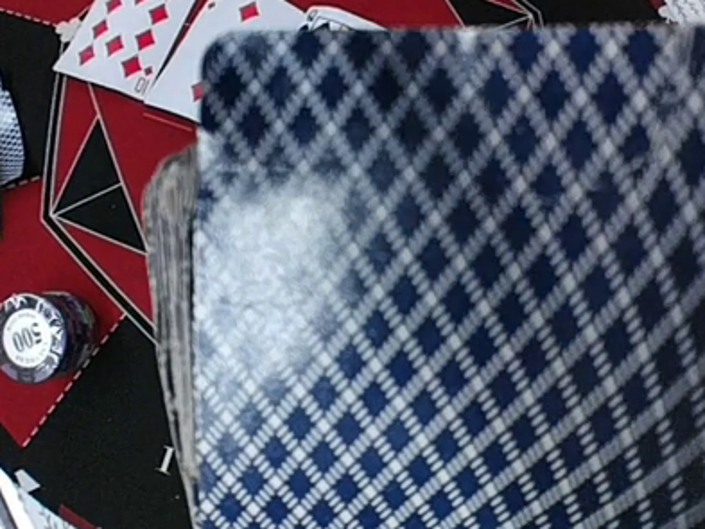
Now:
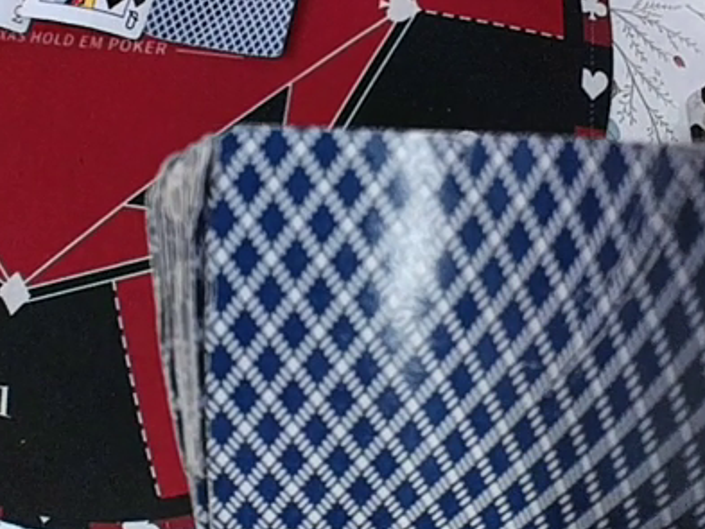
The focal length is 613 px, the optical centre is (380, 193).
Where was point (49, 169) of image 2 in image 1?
hidden
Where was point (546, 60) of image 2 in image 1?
hidden
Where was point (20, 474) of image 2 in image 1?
[166, 523]
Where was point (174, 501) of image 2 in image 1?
out of view
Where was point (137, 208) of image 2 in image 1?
hidden
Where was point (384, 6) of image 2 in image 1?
hidden
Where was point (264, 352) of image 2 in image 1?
moved
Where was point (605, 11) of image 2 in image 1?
out of view
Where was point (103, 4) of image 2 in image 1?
hidden
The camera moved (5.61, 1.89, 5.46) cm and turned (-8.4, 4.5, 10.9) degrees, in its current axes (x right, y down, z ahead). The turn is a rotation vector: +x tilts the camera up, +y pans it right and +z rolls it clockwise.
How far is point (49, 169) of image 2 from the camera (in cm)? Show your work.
Match in image 1: hidden, so can't triangulate
Estimated depth ≈ 22.7 cm
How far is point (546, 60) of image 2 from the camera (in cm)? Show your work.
Match in image 1: hidden, so can't triangulate
Estimated depth ≈ 26.1 cm
